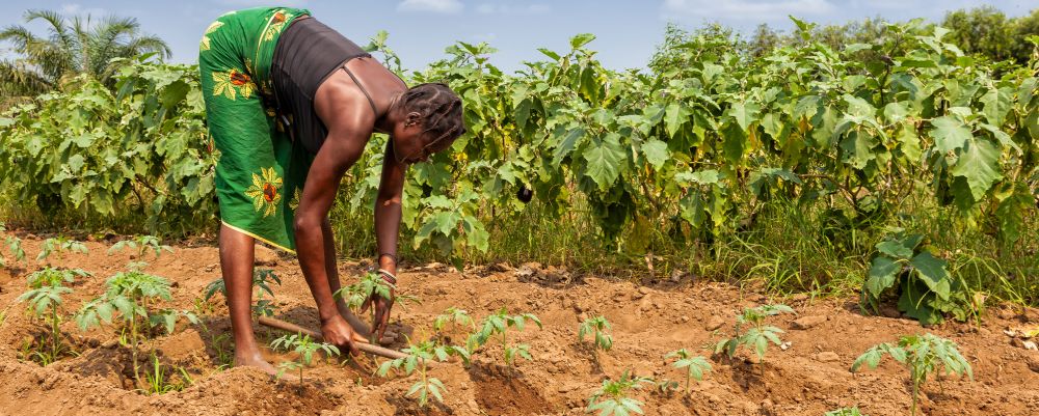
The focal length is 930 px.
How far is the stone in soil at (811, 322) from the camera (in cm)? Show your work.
Edge pixels: (790, 326), (827, 317)
Actual size ≈ 15.8 cm
Size in pixels = √((827 - 790)² + (326 - 317)²) = 38 px
Distance = focal length × actual size / size in pixels = 930 × 15.8 / 38 = 386.7 cm
